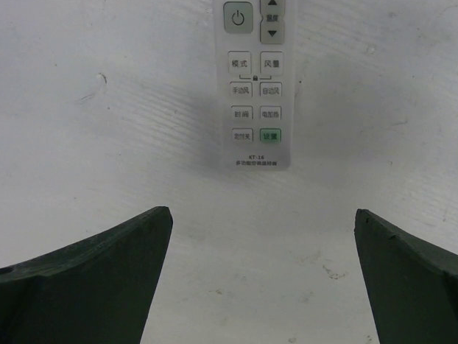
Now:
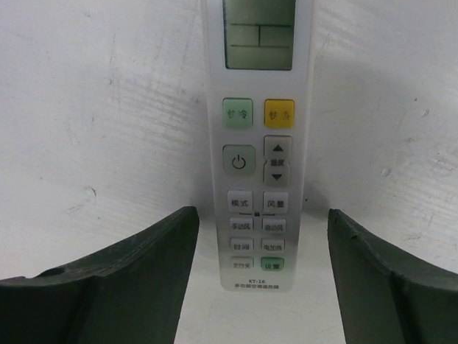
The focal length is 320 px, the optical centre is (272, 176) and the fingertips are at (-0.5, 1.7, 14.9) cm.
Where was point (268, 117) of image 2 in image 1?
out of view
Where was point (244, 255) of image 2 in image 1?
[244, 126]
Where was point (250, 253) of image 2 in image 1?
[250, 123]
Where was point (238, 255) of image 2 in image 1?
[239, 126]
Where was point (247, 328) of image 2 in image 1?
[248, 234]
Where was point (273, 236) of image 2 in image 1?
[270, 102]
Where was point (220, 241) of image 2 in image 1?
[222, 110]
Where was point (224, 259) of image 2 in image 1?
[226, 131]
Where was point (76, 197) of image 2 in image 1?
[87, 85]
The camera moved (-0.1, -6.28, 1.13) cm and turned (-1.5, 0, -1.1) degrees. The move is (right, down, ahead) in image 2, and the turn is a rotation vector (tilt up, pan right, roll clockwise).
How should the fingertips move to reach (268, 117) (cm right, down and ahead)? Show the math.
In image 1: out of view, so can't triangulate
Depth by eye ≈ 10.7 cm
Right of the camera = (x - centre x) × depth / focal length = (268 - 272) × 10.7 / 320 = -0.1 cm
Down from the camera = (y - centre y) × depth / focal length = (117 - 176) × 10.7 / 320 = -2.0 cm
From the fingertips = (right, down, depth) - fingertips = (-0.1, -2.0, 10.7) - (-0.5, 1.7, 14.9) = (0.4, -3.7, -4.2) cm
Between the fingers? no
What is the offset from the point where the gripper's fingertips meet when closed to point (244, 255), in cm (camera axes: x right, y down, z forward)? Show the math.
In image 1: (244, 126)
Lens distortion: small
With the camera's turn undone = (244, 126) rotated by (1.5, 0, 1.1) degrees = (245, 117)
Shift in y = 117 - 255 = -138 px
Pixels from centre = 117 - 176 = -59 px
Depth = (focal length × move down - pixels from centre × move ahead) / shift = (320 × (-6.28) - (-59) × 1.13) / (-138) = (-2009.6 - (-66.67)) / (-138) = -1942.93 / (-138) = 14.1 cm
Right of the camera = (x - centre x) × depth / focal length = (244 - 272) × 14.1 / 320 = -1.2 cm
Down from the camera = (y - centre y) × depth / focal length = (255 - 176) × 14.1 / 320 = 3.5 cm
From the fingertips = (right, down, depth) - fingertips = (-1.2, 3.5, 14.1) - (-0.5, 1.7, 14.9) = (-0.7, 1.8, -0.8) cm
Between the fingers? yes
